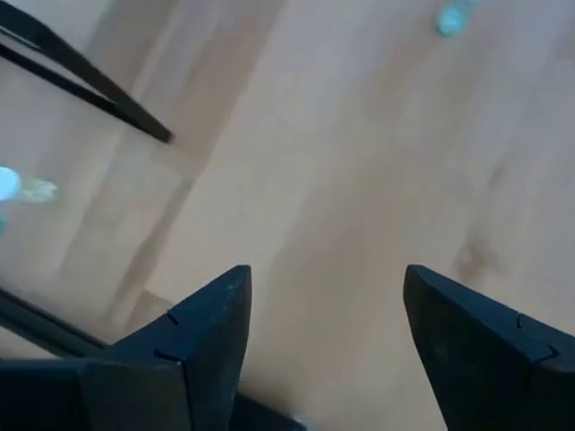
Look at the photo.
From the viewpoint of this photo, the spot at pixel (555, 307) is 33.4 cm away.
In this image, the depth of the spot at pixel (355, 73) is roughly 35.4 cm.
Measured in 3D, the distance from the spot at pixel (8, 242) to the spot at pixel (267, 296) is 24.5 cm.
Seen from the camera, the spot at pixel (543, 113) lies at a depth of 34.5 cm.
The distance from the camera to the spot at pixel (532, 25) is 35.0 cm.
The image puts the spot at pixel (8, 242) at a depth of 35.6 cm.
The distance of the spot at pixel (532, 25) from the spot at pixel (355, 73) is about 16.7 cm.
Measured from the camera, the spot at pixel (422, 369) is 33.4 cm away.
